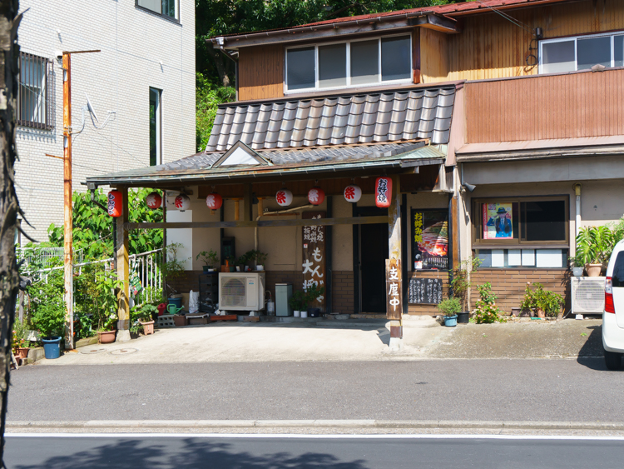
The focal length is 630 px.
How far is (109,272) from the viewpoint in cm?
1298

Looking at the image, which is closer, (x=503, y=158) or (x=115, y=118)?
(x=503, y=158)

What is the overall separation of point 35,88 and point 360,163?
968cm

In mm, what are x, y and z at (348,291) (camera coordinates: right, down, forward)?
(862, 1348, 15055)

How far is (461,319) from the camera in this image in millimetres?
13492

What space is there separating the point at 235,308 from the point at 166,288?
2034 mm

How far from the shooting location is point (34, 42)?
15898mm

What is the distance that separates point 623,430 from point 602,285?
22.5 feet

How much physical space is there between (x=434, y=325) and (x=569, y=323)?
268 centimetres

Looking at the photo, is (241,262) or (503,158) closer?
(503,158)

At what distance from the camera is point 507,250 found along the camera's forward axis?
1395cm

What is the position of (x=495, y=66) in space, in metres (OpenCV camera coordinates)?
(4.36, -4.00, 15.02)

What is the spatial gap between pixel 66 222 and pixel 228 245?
4.85 meters

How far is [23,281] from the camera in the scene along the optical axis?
11.0m

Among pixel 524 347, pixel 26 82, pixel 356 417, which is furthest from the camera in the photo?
pixel 26 82

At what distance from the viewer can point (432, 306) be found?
14102 mm

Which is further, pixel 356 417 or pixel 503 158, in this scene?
pixel 503 158

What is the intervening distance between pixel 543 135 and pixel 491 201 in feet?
5.85

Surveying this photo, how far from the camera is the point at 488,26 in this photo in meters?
15.0

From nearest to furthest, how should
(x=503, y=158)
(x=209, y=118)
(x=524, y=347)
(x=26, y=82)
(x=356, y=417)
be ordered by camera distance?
(x=356, y=417) < (x=524, y=347) < (x=503, y=158) < (x=26, y=82) < (x=209, y=118)

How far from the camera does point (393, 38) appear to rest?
14.9 m

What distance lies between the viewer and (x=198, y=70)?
31.1 m

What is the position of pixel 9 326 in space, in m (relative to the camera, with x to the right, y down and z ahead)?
(-1.23, 0.37, 2.56)
